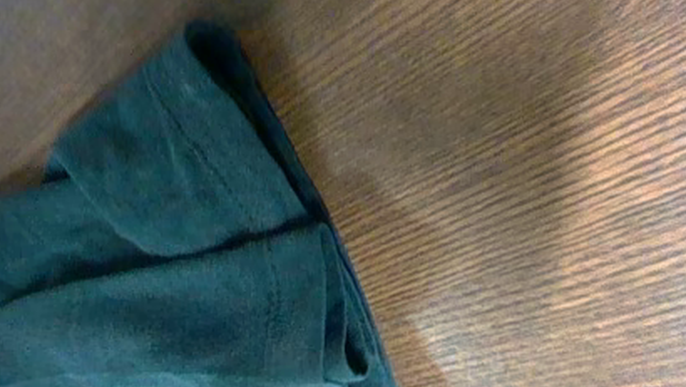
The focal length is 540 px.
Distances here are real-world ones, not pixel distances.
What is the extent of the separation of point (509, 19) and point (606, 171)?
4.5 cm

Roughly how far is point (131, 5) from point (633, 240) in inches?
6.98

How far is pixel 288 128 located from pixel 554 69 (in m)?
0.08

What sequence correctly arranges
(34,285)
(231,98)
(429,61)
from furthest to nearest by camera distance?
1. (34,285)
2. (231,98)
3. (429,61)

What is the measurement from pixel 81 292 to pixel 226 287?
77 millimetres

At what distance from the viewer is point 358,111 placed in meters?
0.16

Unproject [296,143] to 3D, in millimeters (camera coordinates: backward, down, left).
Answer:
(-177, -16, 14)

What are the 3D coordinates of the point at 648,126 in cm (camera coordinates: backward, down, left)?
(-12.5, -1.6, -7.2)

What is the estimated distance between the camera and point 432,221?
16.0 centimetres

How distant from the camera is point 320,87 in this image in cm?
16.7

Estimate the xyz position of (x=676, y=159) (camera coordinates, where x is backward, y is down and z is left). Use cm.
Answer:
(-12.4, -0.8, -7.9)

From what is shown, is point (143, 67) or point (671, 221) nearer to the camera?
point (671, 221)

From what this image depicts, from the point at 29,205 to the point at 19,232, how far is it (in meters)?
0.02

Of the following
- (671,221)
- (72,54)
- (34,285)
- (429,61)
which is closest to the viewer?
(671,221)

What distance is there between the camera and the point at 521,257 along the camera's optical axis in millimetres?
149

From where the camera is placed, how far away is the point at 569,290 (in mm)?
144

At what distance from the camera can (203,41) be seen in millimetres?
173

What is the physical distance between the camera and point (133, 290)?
208 millimetres

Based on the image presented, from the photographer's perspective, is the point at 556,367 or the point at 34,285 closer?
the point at 556,367

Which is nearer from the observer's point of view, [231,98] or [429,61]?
[429,61]

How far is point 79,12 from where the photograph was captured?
0.21 meters

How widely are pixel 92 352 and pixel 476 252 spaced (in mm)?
159

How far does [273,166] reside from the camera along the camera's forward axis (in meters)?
0.17
